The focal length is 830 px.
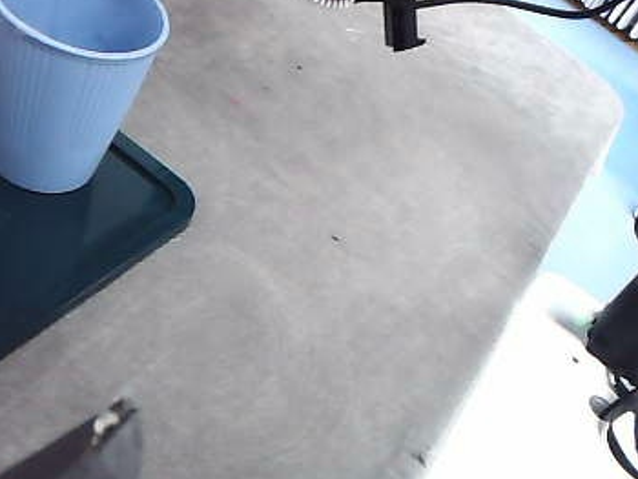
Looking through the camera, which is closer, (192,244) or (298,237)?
(192,244)

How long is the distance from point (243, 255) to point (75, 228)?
0.097m

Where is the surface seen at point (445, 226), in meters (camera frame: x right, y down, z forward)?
(0.094, -0.009, 0.608)

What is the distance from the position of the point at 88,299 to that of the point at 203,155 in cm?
14.9

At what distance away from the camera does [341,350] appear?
0.482 meters

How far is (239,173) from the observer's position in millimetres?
551

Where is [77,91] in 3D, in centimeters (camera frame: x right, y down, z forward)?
(-11.4, -7.0, 40.4)

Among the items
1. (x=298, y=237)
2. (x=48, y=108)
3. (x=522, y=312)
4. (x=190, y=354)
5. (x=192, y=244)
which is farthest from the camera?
(x=522, y=312)

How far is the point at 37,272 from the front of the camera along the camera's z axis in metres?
0.429

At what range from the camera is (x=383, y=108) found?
0.685 metres

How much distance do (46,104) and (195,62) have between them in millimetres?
217

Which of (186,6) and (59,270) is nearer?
(59,270)

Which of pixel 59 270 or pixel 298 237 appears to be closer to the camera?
pixel 59 270

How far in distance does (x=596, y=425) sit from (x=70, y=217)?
0.346 metres

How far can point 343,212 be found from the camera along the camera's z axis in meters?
0.570

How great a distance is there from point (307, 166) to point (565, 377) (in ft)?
0.757

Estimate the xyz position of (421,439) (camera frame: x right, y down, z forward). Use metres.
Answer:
(0.057, 0.112, 0.461)

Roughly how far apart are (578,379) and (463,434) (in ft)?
0.392

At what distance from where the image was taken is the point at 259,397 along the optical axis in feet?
1.432

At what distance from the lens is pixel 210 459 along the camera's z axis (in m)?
0.401

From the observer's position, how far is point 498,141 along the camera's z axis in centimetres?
73.1

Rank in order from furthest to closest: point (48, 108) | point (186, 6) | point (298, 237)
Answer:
1. point (186, 6)
2. point (298, 237)
3. point (48, 108)

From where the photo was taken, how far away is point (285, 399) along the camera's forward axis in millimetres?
442
